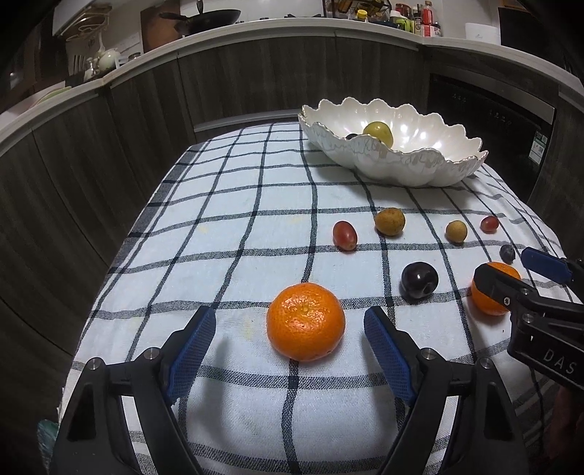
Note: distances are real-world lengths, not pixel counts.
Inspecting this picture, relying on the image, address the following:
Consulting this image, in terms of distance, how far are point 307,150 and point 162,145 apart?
2.646ft

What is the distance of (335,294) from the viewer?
0.153 m

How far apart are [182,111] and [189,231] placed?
800 millimetres

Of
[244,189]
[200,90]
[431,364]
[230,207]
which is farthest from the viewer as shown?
[200,90]

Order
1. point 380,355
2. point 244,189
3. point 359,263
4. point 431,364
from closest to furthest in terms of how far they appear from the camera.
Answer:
point 431,364 < point 380,355 < point 359,263 < point 244,189

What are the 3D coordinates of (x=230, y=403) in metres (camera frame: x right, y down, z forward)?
(-0.034, 0.089, 0.104)

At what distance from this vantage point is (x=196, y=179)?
285 millimetres

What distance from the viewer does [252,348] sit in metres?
0.128

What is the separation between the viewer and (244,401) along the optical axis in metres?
0.105

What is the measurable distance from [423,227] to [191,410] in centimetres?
24.6

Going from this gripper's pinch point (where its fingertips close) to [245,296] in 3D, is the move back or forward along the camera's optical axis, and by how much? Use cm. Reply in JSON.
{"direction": "forward", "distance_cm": 2.6}

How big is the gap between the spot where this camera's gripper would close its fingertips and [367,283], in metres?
0.064

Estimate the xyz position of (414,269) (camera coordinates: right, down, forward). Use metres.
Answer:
(0.086, 0.014, 0.137)

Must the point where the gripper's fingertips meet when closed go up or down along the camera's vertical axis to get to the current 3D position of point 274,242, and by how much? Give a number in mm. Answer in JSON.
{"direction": "up", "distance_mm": 40}

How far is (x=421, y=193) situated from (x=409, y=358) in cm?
23.3

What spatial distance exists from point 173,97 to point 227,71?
24.3 cm

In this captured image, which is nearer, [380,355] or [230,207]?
[380,355]

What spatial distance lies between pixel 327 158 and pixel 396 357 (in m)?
0.293

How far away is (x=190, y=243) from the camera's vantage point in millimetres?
199

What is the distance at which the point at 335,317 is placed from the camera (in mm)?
110

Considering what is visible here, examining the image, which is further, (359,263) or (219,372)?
(359,263)

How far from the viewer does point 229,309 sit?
149 millimetres

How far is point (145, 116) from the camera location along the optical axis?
0.678m

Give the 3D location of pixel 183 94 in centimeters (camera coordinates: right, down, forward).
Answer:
(-41.4, -60.1, 65.5)

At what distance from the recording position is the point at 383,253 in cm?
17.6

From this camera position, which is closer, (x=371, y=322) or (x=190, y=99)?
(x=371, y=322)

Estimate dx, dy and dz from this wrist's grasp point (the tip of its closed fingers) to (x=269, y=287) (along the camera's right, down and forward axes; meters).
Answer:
(-0.014, -0.006, 0.031)
